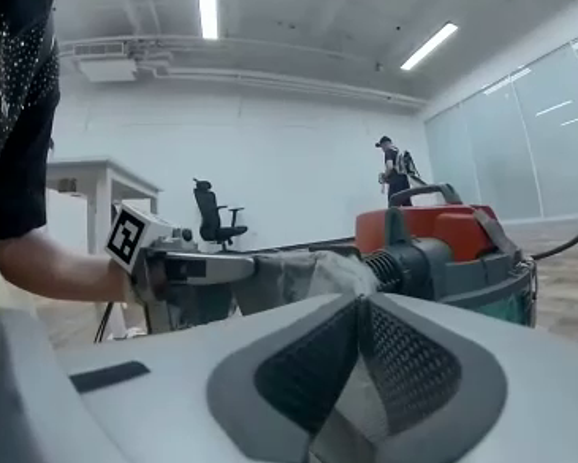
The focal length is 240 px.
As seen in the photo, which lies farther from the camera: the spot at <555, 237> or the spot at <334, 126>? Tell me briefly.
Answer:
That's the spot at <334, 126>.
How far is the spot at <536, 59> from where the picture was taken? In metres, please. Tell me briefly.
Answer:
Estimated at 1.68 m.
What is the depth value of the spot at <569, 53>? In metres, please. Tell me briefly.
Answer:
Somewhere near 1.17 m.
